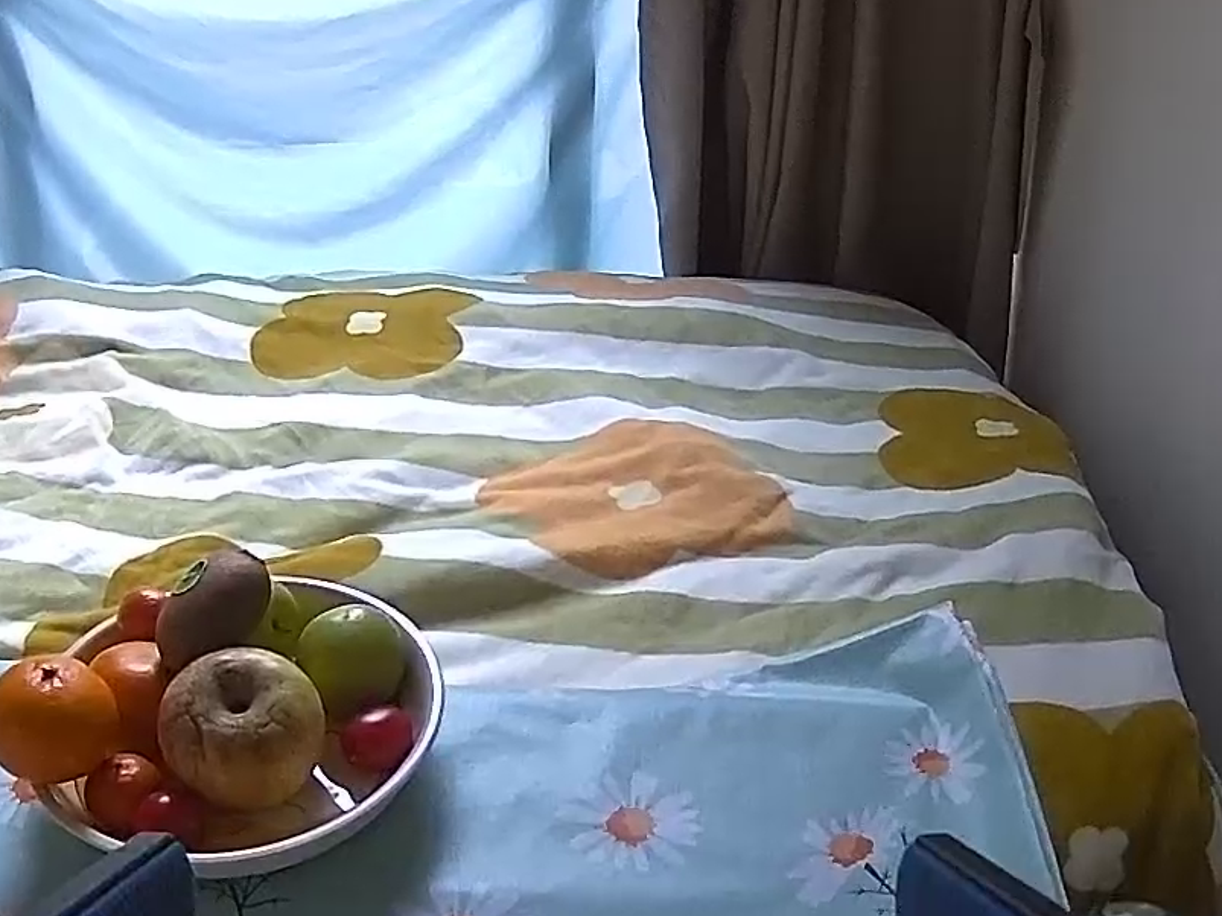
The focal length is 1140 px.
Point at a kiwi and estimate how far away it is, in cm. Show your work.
Pixel: (215, 607)
Edges: (156, 626), (272, 582)
Apparent size = √((272 - 156)² + (626 - 582)²) = 124 px
Physical size ≈ 5.7 cm
Distance = focal length × physical size / apparent size = 1140 × 5.7 / 124 = 52.4 cm
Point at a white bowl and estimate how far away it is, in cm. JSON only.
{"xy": [299, 840], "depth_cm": 43.7}
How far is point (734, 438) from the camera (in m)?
1.137
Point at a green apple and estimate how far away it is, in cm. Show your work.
Pixel: (350, 648)
Edges: (333, 609), (371, 705)
Apparent size = √((371 - 333)² + (705 - 609)²) = 103 px
Physical size ≈ 4.8 cm
Distance = focal length × physical size / apparent size = 1140 × 4.8 / 103 = 53.1 cm
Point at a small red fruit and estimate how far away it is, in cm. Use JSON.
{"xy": [375, 737], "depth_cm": 50.0}
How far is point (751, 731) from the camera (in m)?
0.541
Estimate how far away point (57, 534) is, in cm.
102.3
